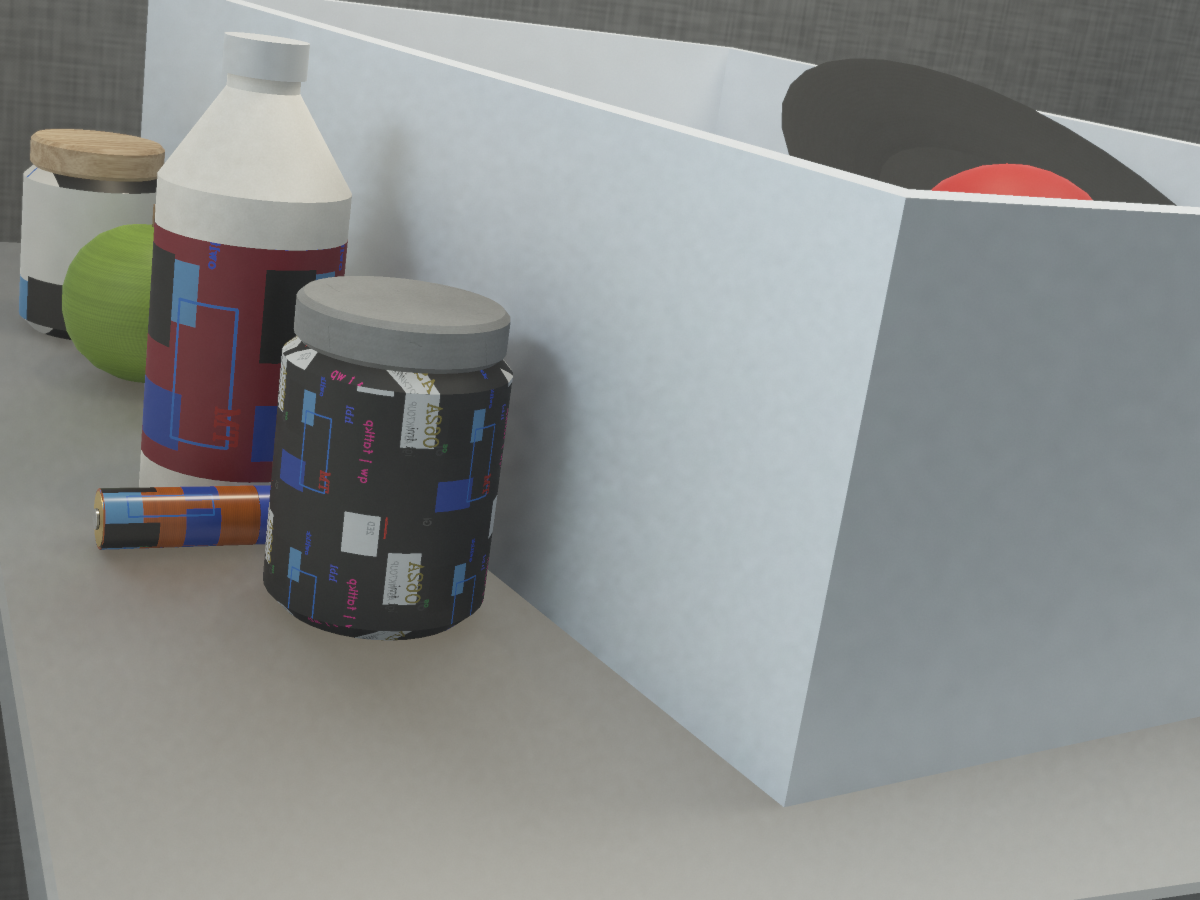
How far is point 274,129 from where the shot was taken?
1.827 feet

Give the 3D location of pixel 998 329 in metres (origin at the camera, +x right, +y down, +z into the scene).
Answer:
(0.106, -0.032, 0.422)

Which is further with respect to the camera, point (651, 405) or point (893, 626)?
point (651, 405)

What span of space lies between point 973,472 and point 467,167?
9.07 inches

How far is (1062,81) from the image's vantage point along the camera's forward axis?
4.633ft

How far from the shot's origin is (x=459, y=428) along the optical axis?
1.590 ft

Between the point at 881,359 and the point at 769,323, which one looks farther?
the point at 769,323

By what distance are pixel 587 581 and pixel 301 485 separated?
0.321ft

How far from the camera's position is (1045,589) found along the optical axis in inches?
18.50

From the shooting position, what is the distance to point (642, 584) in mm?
491

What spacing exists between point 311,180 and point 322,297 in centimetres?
8.9

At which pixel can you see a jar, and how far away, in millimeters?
(387,456), 479 millimeters

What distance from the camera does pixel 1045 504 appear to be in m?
0.46

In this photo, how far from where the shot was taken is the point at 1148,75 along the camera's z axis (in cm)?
144.7

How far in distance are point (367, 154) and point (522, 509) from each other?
180mm

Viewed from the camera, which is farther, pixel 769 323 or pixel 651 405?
pixel 651 405

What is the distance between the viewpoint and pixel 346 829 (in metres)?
0.40

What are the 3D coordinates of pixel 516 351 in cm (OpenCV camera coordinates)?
(-2.9, -3.4, 54.9)
